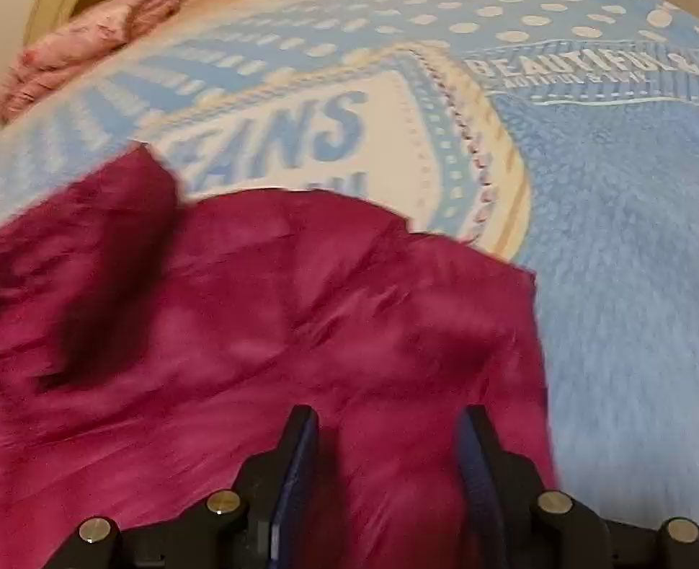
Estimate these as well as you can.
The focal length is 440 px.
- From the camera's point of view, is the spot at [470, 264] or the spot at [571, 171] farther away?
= spot at [571, 171]
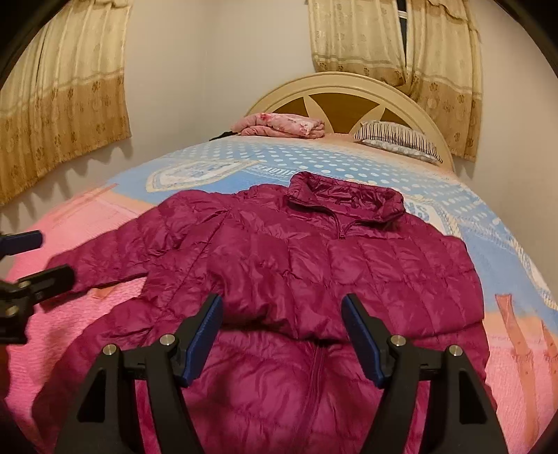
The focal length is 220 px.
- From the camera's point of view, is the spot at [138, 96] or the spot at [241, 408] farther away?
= spot at [138, 96]
